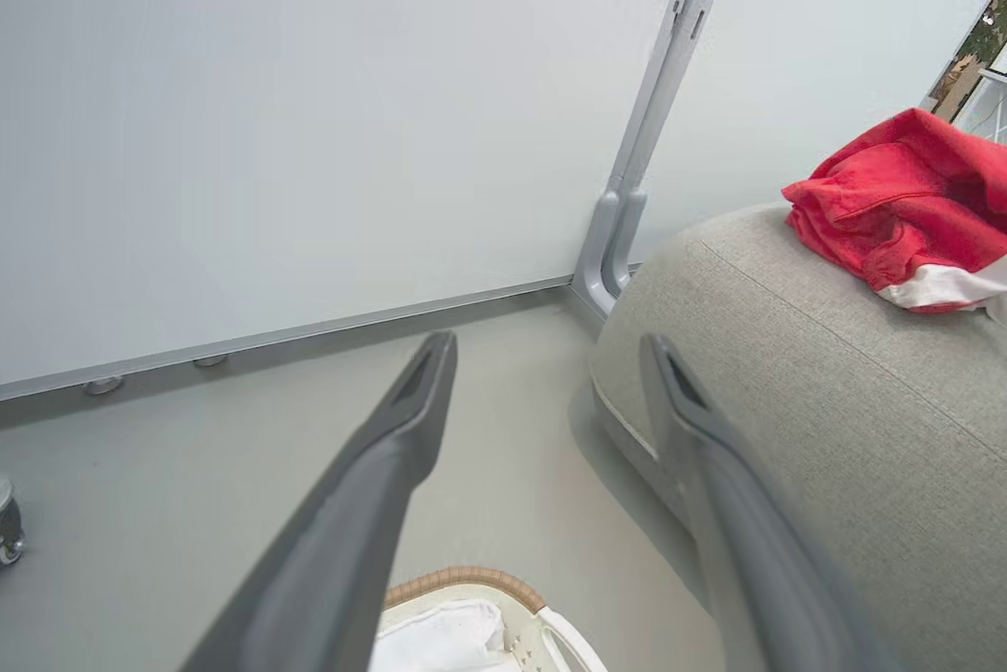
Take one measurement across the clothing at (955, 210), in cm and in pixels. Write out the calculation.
True size ≈ 14.0 cm
Endpoints: (917, 311), (983, 139)
Size in pixels = √((983 − 917)² + (311 − 139)²) = 184 px
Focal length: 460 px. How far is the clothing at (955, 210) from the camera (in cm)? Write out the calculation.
Depth = focal length × true size ÷ size in pixels = 460 × 14.0 ÷ 184 = 35.0 cm
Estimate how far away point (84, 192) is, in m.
0.352
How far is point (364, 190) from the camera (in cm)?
49.3
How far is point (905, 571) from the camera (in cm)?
31.5
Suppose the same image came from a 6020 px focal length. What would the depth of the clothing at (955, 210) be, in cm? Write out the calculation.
Depth = focal length × true size ÷ size in pixels = 6020 × 14.0 ÷ 184 = 458.0 cm
